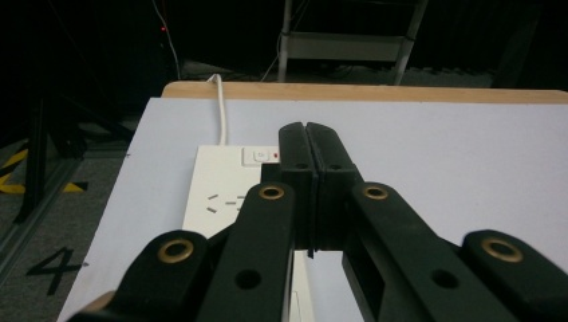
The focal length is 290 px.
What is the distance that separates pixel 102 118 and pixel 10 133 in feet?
1.604

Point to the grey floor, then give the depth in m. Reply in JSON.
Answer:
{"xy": [40, 282], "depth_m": 0.864}

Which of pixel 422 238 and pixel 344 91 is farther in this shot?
pixel 344 91

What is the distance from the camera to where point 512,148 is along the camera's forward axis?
0.385 meters

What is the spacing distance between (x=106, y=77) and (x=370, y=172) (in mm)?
1558

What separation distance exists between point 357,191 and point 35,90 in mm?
1383

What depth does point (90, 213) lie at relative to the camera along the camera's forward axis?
1.077 m

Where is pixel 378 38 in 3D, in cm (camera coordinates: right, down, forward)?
(60.2, -78.4, 184.9)

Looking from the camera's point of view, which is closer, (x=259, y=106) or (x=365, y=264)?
(x=365, y=264)

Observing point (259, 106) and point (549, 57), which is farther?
point (549, 57)

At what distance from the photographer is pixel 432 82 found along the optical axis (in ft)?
8.050

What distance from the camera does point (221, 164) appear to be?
267mm

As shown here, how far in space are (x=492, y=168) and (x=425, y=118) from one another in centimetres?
11.6

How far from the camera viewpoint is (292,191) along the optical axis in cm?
7.8

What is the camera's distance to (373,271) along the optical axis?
7.1cm

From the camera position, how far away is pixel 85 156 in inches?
51.73

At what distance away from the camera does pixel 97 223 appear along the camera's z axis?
41.34 inches

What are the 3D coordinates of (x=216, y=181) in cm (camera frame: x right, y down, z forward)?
(-5.8, 1.7, 24.8)
